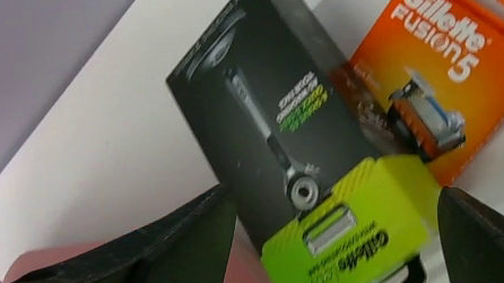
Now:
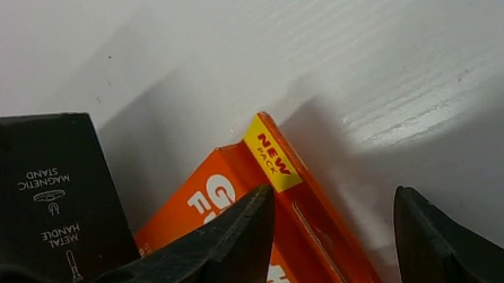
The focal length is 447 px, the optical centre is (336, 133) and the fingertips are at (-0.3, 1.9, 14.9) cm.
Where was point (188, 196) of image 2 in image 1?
[391, 11]
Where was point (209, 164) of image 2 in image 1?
out of view
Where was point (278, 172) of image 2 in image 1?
out of view
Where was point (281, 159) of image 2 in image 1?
out of view
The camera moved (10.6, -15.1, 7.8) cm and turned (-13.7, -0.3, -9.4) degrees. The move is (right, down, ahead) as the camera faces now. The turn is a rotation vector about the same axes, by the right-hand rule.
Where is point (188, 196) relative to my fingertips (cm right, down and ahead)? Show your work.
Same point in image 1: (391, 11)
Lens distortion: small
Corrected for the turn = (391, 11) rotated by (13.7, 0.3, 9.4) degrees = (429, -102)
Shift in y = -102 - 196 = -298 px
Pixels from centre = -102 - 133 = -235 px
Depth = (focal length × move down - pixels from centre × move ahead) / shift = (447 × (-15.1) - (-235) × 7.8) / (-298) = (-6749.7 - (-1833)) / (-298) = -4916.7 / (-298) = 16.5 cm
Right of the camera = (x - centre x) × depth / focal length = (188 - 336) × 16.5 / 447 = -5.5 cm
Down from the camera = (y - centre y) × depth / focal length = (196 - 133) × 16.5 / 447 = 2.3 cm
Offset = (right, down, depth) - fingertips = (-5.5, 2.3, 16.5) - (-0.3, 1.9, 14.9) = (-5.2, 0.4, 1.6) cm
Between the fingers? no
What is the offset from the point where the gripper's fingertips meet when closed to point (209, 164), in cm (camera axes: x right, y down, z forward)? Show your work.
Same point in image 1: out of view, so can't triangulate
Depth ≈ 16.0 cm
Right of the camera = (x - centre x) × depth / focal length = (209 - 336) × 16.0 / 447 = -4.5 cm
Down from the camera = (y - centre y) × depth / focal length = (164 - 133) × 16.0 / 447 = 1.1 cm
Offset = (right, down, depth) - fingertips = (-4.5, 1.1, 16.0) - (-0.3, 1.9, 14.9) = (-4.2, -0.8, 1.1) cm
Between the fingers? maybe
